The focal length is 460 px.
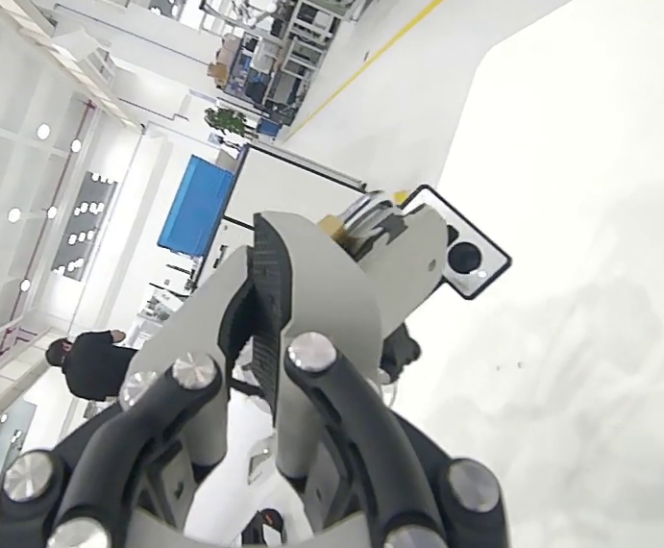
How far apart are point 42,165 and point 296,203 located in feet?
16.420

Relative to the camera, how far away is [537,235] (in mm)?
418

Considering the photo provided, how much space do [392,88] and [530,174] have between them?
3115 millimetres

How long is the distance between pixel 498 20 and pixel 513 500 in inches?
92.82

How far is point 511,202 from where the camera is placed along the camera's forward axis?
18.28 inches

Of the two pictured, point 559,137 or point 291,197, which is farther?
point 291,197

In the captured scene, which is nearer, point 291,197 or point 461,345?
point 461,345

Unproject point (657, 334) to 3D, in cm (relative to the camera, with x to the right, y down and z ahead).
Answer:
(18.6, 3.3, 30.2)

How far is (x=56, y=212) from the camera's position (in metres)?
5.837

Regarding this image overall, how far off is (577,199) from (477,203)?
13.0 centimetres

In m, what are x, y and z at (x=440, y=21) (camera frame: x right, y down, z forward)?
(0.678, -1.566, 2.873)

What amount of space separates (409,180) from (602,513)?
2.368 metres

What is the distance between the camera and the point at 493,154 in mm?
510

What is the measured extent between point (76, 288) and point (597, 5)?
22.403 feet

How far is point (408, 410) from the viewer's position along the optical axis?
1.693 ft

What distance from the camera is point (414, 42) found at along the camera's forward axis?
10.523 feet

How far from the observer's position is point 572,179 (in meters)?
0.401

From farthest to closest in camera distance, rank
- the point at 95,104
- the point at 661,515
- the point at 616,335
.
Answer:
the point at 95,104 → the point at 616,335 → the point at 661,515

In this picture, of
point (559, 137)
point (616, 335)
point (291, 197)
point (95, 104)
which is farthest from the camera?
point (95, 104)

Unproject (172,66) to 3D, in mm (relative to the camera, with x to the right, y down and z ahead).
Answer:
(-1738, -2381, 4772)

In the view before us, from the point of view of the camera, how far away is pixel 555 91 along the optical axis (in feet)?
1.469

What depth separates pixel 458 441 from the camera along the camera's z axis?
42.9 cm

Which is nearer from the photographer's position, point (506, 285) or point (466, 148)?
point (506, 285)
